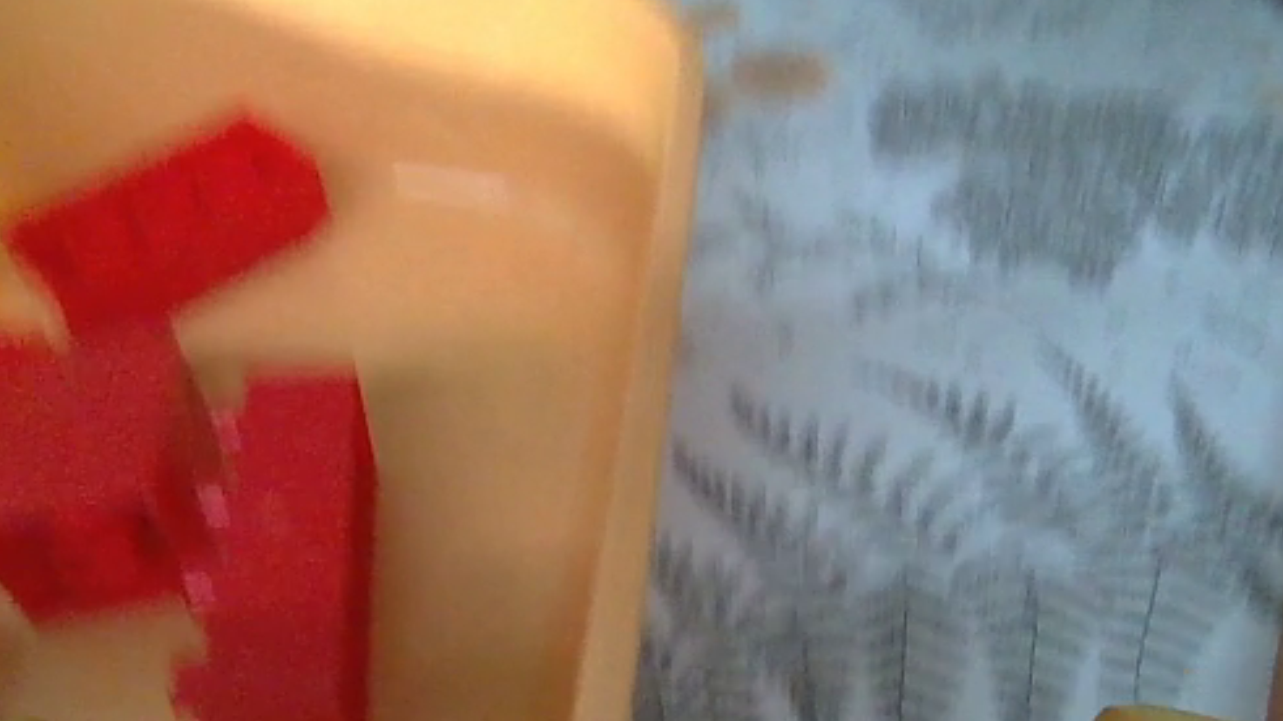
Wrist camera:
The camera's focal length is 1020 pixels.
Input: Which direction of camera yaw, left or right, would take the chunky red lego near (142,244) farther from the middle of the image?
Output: right
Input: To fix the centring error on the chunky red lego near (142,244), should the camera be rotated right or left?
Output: left
